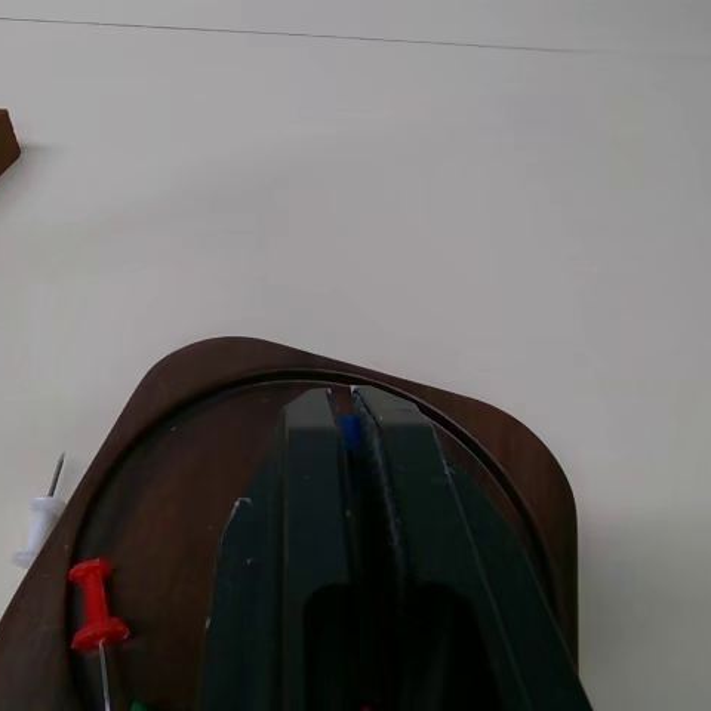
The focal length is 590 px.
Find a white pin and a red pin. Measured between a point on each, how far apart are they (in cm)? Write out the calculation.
White pin: at (42, 519), depth ≈ 12.0 cm
Red pin: at (92, 600), depth ≈ 10.8 cm
Difference across the image ≈ 1.8 cm
Depth difference = 12.0 - 10.8 = 1.2 cm
Straight-line distance = sqrt(difference across the image^2 + depth difference^2) = sqrt(1.8^2 + 1.2^2) = 2.2 cm
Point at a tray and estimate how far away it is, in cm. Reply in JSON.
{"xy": [187, 446], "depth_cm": 13.1}
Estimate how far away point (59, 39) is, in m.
0.262
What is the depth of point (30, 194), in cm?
19.2
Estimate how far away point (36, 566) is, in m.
0.114
